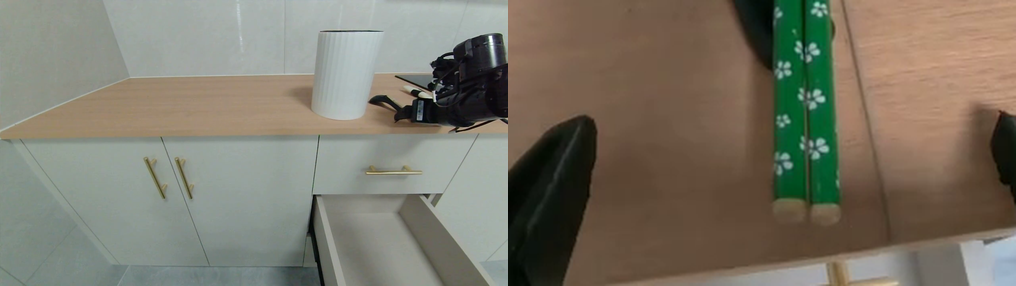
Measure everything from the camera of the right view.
Please tell me the depth of the green chopsticks located at [807, 62] as seen from the camera.
(1) 1.309 m
(2) 0.297 m
(3) 0.141 m
(4) 0.623 m
3
From where this photo was taken, how far away is the counter located at [567, 94]?
(1) 0.113 m
(2) 0.311 m
(3) 0.159 m
(4) 0.222 m
3
How far off is pixel [896, 80] from whoever took this picture?
(1) 0.035 m
(2) 0.156 m
(3) 0.074 m
(4) 0.331 m
2
Along the viewing direction, how far away is pixel [636, 211]?
(1) 0.150 m
(2) 0.460 m
(3) 0.263 m
(4) 0.086 m
1
